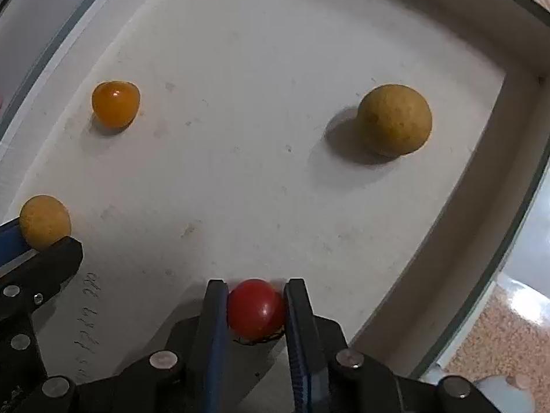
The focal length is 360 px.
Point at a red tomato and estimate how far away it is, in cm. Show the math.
Position in the image: (254, 304)
Opposite edges: (256, 279), (256, 340)
Size in the image = 340 - 279 = 61 px
True size: about 2.0 cm
Depth = focal length * true size / size in the image = 360 * 2.0 / 61 = 11.8 cm
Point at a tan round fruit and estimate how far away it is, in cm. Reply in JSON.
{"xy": [393, 118], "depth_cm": 11.0}
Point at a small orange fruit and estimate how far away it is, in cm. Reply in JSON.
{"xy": [115, 100], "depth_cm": 14.6}
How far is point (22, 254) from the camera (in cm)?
15.4
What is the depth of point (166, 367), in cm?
7.4
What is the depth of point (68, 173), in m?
0.170
